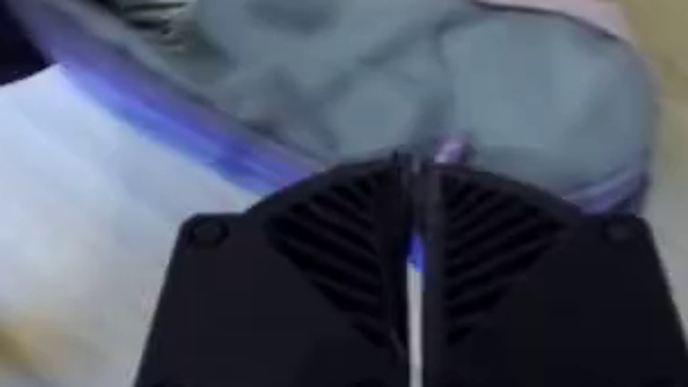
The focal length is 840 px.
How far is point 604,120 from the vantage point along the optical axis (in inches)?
9.50

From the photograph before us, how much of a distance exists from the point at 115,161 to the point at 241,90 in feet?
0.400

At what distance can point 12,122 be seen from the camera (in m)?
0.353

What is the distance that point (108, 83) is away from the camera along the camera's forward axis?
23.8 cm

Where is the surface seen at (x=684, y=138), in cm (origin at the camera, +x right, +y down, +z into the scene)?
(12.0, -1.9, 28.6)

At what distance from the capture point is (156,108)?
0.237 metres

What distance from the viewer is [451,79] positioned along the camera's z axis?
25.1cm

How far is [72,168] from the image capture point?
35.2cm

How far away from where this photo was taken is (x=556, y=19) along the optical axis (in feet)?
0.832

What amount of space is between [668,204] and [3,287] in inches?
10.85

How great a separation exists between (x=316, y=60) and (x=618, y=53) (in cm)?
9.2

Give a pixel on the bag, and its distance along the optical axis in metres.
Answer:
(398, 74), 0.252 metres

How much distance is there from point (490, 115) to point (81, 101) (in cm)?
17.8

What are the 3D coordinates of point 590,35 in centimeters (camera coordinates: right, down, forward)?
(7.6, -4.9, 25.1)

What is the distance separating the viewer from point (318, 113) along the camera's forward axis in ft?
0.798
